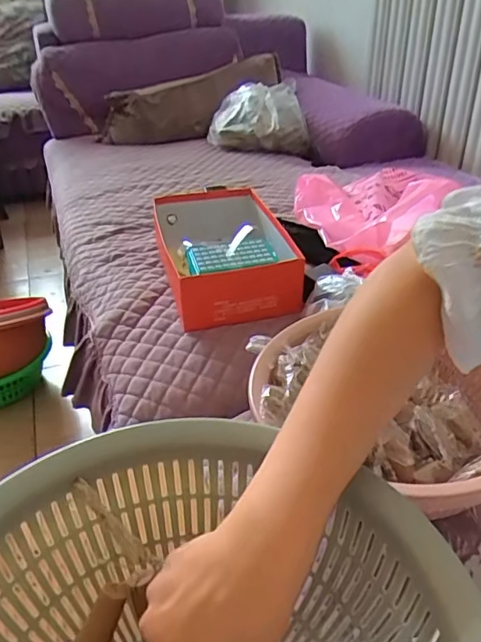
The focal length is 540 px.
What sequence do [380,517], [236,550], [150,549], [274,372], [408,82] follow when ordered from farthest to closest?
1. [408,82]
2. [274,372]
3. [150,549]
4. [380,517]
5. [236,550]

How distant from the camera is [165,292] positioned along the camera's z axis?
0.908 m

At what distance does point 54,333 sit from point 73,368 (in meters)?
0.910

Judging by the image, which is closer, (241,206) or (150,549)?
(150,549)

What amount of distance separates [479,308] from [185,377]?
50.1 cm

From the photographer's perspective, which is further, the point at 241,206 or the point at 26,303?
the point at 26,303

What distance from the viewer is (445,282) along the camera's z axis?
302 millimetres

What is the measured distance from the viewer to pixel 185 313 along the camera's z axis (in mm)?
797

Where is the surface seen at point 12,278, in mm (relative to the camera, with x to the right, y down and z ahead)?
(-820, -153, 1956)

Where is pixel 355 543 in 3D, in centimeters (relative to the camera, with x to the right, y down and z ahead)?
(6.9, 13.4, 32.1)

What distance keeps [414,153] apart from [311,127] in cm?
30.3

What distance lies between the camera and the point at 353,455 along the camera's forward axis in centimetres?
29.8

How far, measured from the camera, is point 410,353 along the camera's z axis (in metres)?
0.323

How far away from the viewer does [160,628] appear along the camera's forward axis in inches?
10.73

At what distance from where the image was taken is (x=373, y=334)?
32.1 centimetres

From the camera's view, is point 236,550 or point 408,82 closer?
point 236,550

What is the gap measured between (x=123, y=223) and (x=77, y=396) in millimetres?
463

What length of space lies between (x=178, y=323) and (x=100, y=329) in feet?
0.411

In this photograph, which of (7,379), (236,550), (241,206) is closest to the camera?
(236,550)

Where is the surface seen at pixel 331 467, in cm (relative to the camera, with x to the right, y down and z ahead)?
(4.9, 7.8, 28.8)

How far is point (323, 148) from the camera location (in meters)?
1.496

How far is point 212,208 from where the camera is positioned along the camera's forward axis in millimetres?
1024

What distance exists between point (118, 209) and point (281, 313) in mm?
576
